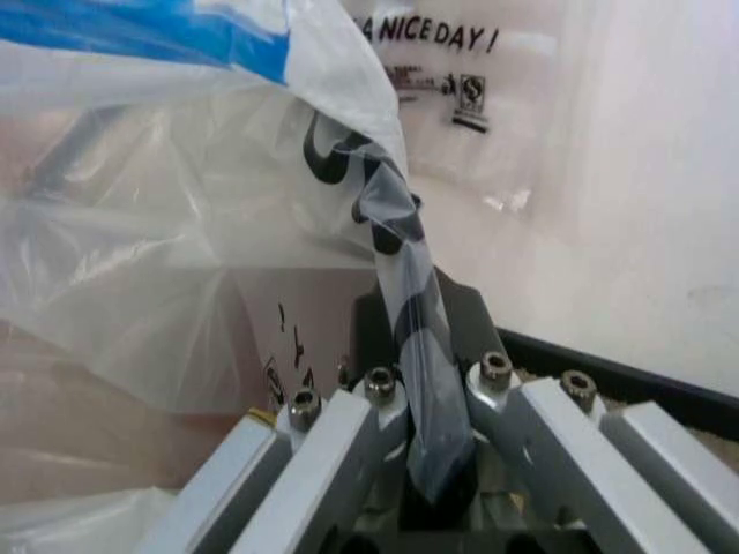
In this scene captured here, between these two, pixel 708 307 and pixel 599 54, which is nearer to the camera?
pixel 599 54

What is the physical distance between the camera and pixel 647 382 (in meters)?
0.468

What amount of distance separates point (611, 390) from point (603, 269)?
0.505 feet

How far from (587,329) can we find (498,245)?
0.464 ft

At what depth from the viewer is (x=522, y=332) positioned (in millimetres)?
513

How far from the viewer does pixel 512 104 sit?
1.145 feet

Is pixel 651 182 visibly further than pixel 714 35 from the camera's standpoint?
Yes

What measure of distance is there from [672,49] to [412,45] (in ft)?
0.708

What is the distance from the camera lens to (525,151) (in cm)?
36.7

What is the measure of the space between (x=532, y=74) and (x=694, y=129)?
14.3 centimetres

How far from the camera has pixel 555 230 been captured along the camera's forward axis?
41.7 centimetres

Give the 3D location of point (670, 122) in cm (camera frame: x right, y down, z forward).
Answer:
(26.7, -10.3, 32.5)

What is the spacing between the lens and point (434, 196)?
0.459m

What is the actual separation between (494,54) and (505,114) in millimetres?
44

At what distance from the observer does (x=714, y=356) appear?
1.374 ft

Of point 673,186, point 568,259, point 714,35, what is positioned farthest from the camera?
point 568,259

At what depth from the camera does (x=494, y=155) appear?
38.2 cm

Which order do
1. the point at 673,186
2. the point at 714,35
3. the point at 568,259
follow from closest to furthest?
1. the point at 714,35
2. the point at 673,186
3. the point at 568,259

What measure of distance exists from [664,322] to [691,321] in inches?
0.92

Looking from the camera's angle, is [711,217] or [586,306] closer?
[711,217]

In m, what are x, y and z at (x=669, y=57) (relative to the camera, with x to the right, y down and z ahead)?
(0.248, -0.136, 0.303)

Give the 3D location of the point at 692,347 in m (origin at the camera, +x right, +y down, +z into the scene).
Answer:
(0.374, 0.060, 0.424)

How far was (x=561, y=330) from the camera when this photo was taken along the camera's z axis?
485 mm
